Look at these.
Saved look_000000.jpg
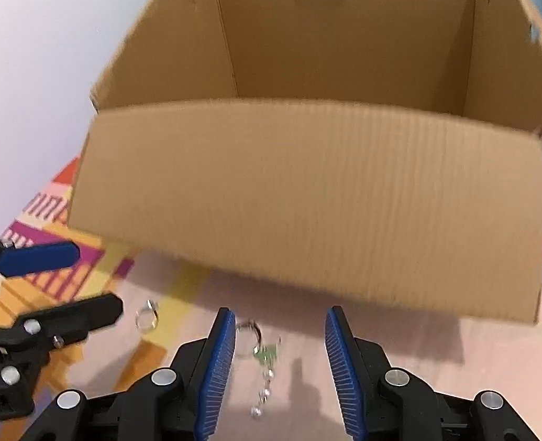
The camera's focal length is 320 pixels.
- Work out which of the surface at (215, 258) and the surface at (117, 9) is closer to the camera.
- the surface at (215, 258)
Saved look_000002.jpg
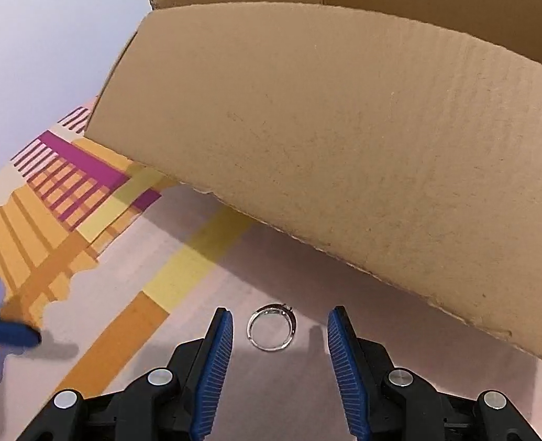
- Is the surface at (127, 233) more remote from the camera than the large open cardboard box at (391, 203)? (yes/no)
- yes
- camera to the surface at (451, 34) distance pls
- around 87 millimetres
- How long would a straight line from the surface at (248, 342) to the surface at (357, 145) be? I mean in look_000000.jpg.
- around 137 millimetres
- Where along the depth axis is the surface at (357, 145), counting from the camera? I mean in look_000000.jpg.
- around 147 millimetres
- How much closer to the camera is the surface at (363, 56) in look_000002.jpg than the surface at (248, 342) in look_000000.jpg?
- 98 millimetres
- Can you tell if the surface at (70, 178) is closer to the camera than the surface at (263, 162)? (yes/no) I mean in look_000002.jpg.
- no
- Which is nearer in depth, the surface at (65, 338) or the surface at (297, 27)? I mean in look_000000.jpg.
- the surface at (65, 338)
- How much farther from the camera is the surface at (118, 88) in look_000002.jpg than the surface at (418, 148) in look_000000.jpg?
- 25 millimetres
